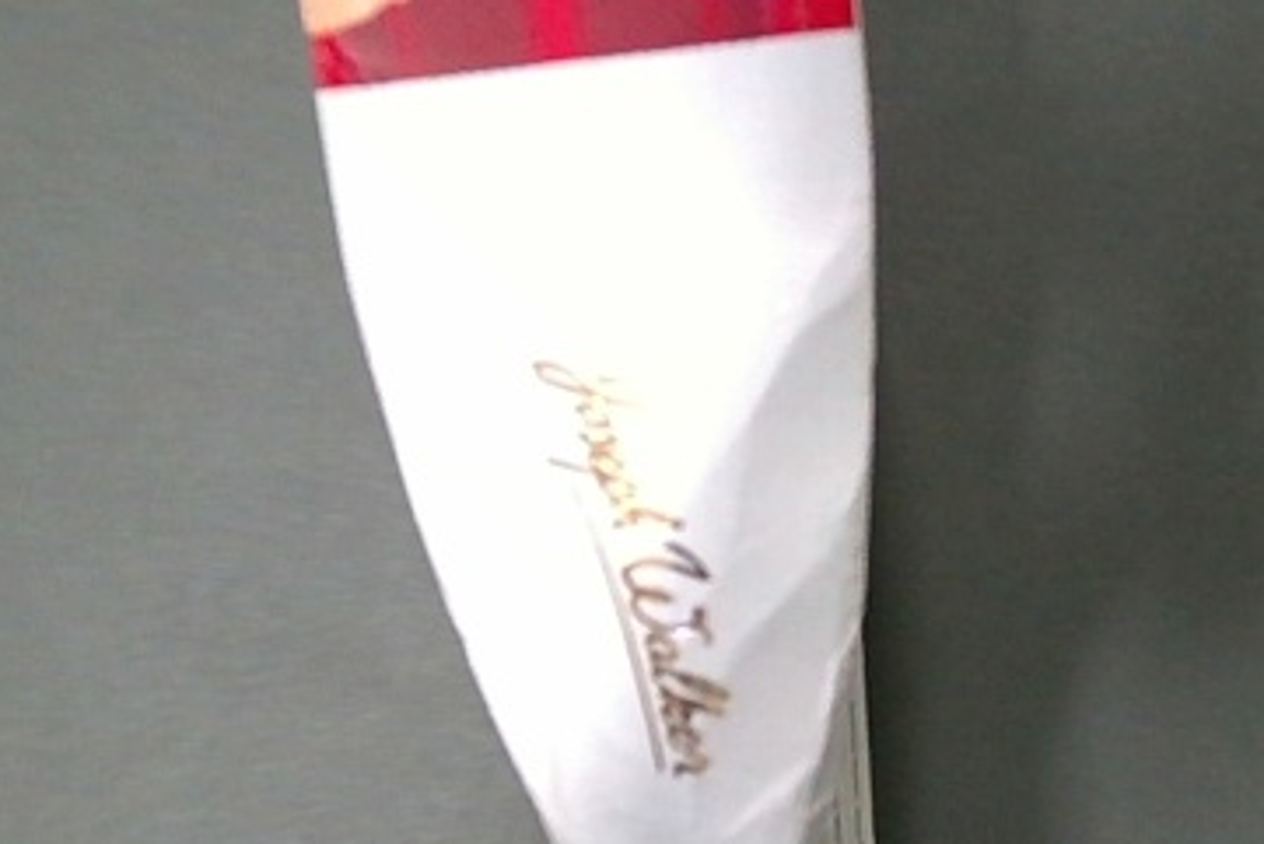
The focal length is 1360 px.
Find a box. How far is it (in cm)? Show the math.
Position in the image: (614, 516)
Edge pixels: (427, 542), (875, 462)
Apparent size = sqrt((875 - 427)^2 + (542 - 462)^2) = 455 px
True size ≈ 3.3 cm
Depth = focal length * true size / apparent size = 1360 * 3.3 / 455 = 9.9 cm
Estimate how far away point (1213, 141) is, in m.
0.18
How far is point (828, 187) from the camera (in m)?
0.10
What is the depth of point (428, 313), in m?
0.09
